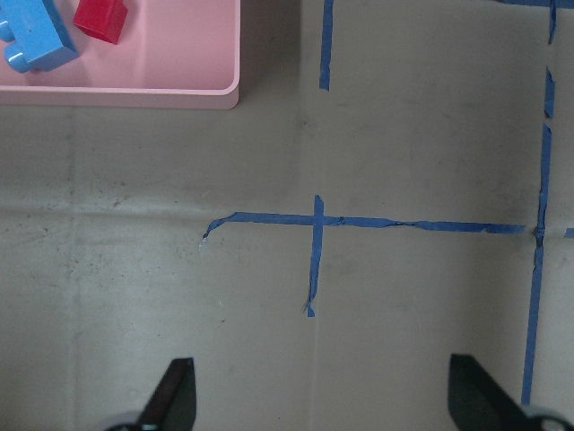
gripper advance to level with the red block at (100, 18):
24.3 cm
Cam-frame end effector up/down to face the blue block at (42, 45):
Up
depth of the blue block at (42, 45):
37.7 cm
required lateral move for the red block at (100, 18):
Left
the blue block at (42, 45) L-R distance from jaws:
Left: 23.6 cm
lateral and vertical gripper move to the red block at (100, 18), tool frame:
Left: 18.4 cm; up: 21.2 cm
